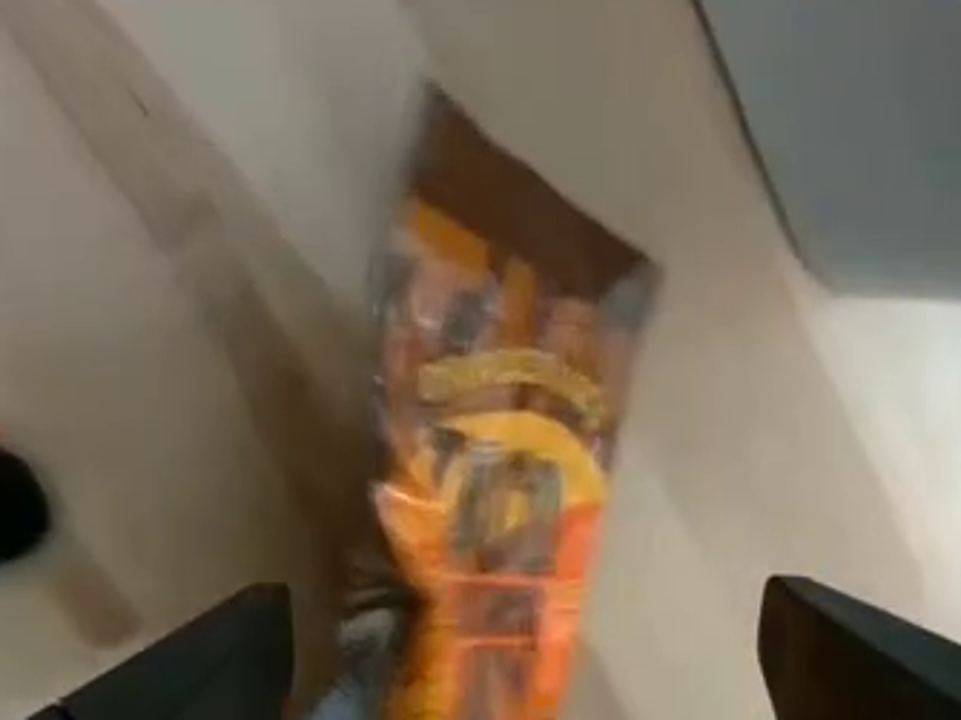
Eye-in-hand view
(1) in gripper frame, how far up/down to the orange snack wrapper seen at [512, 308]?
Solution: Up 1.2 in.
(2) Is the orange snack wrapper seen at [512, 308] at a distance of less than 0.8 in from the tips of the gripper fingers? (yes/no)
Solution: No.
